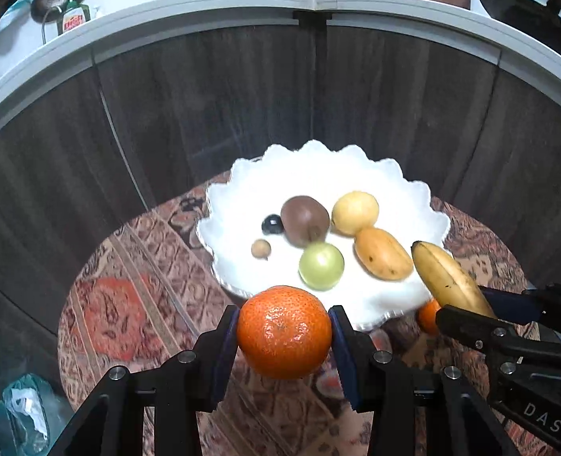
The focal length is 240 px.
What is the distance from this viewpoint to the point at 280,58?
423 millimetres

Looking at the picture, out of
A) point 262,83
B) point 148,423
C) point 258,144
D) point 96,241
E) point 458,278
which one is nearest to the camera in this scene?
point 458,278

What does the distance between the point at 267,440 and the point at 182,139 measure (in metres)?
0.46

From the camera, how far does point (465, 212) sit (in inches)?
14.52

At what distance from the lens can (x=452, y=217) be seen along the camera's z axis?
32.4 cm

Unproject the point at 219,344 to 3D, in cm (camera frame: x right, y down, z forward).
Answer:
(-2.4, 4.5, 8.5)

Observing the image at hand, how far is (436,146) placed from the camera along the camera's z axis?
360mm

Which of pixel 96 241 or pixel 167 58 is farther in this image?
pixel 96 241

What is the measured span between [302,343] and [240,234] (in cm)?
21.2

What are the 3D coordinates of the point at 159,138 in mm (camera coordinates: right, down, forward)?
(-213, -161, 374)

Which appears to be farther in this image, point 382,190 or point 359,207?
point 382,190

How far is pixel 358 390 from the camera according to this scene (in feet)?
0.21

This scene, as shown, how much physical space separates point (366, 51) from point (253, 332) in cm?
50.1

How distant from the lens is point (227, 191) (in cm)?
30.0

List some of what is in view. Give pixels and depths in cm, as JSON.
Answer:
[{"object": "mandarin", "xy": [284, 331], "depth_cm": 9.3}, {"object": "tablecloth", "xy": [128, 321], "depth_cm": 23.2}]

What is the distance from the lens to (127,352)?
0.669ft

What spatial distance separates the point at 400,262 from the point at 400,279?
0.02 meters

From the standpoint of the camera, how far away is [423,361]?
190mm
